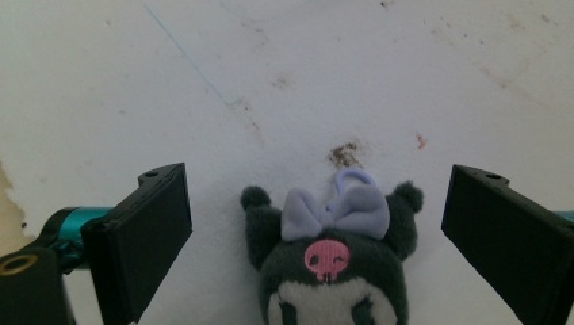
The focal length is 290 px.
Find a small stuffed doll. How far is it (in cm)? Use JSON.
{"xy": [329, 252], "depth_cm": 12.2}
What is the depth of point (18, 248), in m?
0.16
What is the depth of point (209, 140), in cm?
18.9
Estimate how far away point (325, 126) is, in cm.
19.8
